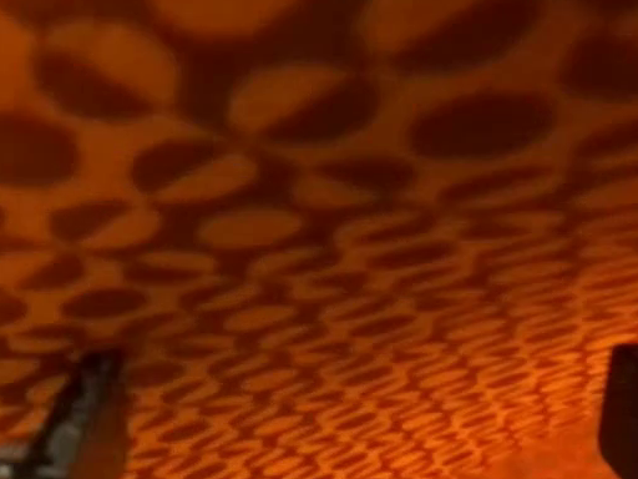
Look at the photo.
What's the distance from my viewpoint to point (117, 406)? 0.141 m
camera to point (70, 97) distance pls 0.089 m
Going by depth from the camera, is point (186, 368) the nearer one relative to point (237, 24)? Nope
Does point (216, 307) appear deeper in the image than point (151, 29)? Yep
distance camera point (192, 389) 0.165 m
